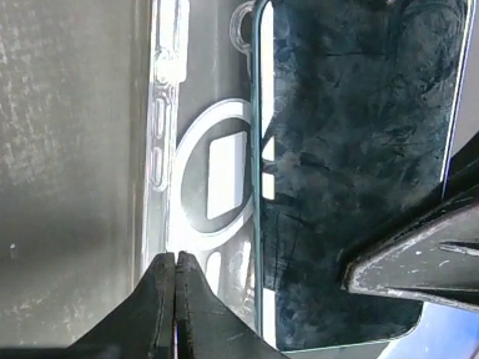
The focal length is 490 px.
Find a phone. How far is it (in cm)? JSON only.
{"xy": [358, 55], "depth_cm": 16.0}
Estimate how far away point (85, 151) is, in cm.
13.3
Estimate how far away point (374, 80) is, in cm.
16.3
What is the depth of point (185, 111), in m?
0.156
